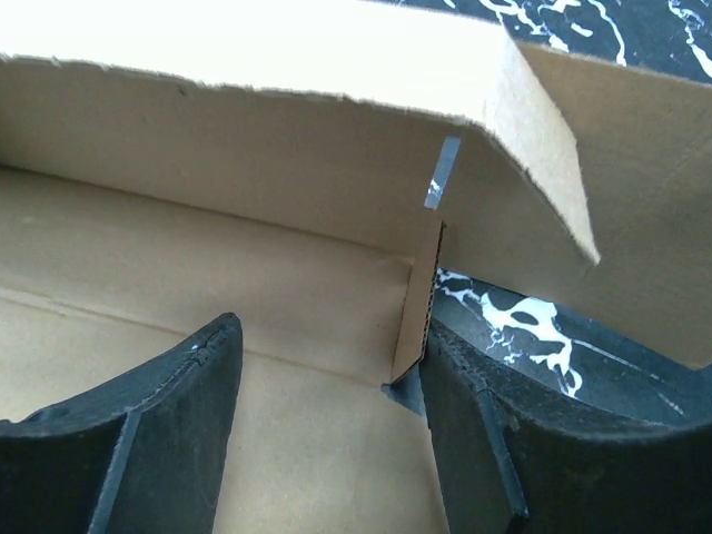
**Question:** Give me the range from the camera to pixel (701,29). Measure in mm. Answer in JSON.
**Answer:** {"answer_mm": 256}

**Question:** How far apart are pixel (492,294) and pixel (495,404) in real space, point to point in mm? Answer in JSON.
**Answer:** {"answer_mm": 99}

**Question:** So how far is pixel (386,168) from pixel (610,45) in mm? Answer in JSON.
**Answer:** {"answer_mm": 176}

